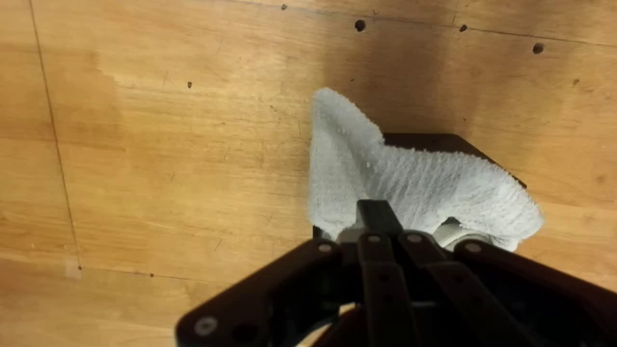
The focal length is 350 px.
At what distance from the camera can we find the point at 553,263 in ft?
1.29

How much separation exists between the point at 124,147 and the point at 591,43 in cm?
45.2

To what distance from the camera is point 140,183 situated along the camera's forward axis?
1.250 feet

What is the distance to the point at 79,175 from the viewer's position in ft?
1.25

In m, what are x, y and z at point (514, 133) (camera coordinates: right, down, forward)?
(0.198, -0.040, 0.343)

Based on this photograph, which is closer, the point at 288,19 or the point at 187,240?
the point at 288,19

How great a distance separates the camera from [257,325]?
88 mm

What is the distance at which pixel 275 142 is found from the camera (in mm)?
357

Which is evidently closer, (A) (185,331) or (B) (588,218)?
(A) (185,331)

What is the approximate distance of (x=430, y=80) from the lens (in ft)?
1.08

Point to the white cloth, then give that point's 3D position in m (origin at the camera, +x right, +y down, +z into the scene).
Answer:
(424, 178), at (0.055, 0.001, 0.171)

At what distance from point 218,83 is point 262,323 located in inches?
11.37

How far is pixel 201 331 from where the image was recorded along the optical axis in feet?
0.27

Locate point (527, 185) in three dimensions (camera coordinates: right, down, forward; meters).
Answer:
(0.221, 0.010, 0.361)

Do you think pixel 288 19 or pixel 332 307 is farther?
pixel 288 19

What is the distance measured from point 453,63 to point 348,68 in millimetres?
95

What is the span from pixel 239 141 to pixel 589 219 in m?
0.37

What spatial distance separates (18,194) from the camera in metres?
0.39
